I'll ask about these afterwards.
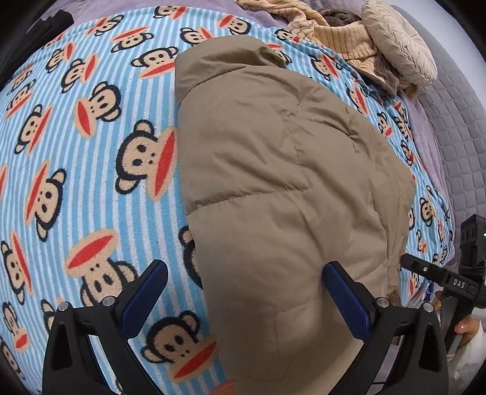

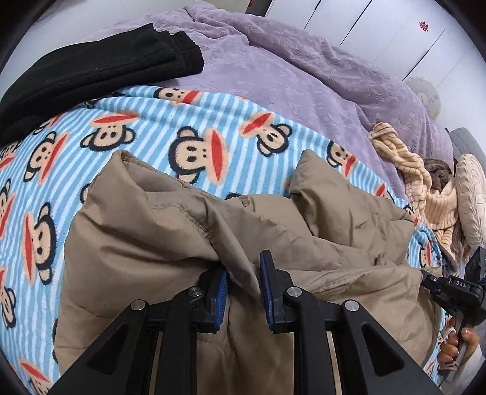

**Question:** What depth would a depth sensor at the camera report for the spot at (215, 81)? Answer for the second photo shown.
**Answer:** Approximately 0.296 m.

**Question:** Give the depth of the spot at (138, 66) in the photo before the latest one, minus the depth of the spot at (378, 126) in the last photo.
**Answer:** -0.236 m.

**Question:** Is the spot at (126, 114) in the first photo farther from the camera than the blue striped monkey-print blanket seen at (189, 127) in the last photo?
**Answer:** No.

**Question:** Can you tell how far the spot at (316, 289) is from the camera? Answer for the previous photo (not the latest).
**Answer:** Approximately 0.112 m.

